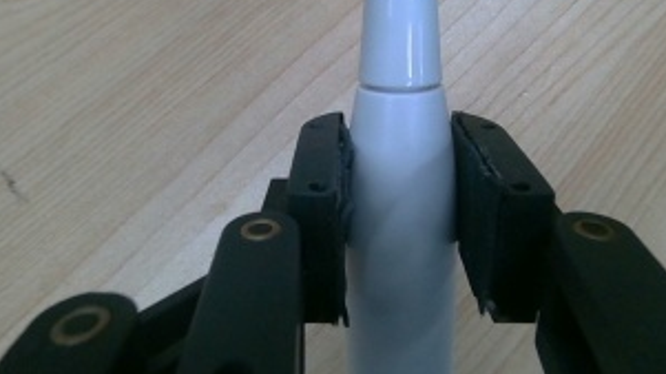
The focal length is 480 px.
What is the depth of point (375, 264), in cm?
9.4
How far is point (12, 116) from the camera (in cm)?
18.3
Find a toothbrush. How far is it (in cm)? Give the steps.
Pixel: (401, 242)
Edges: (352, 126), (448, 126)
Apparent size = 448 - 352 = 96 px
Actual size: about 1.8 cm
Depth = focal length * actual size / apparent size = 480 * 1.8 / 96 = 9.0 cm
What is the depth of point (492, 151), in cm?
8.7
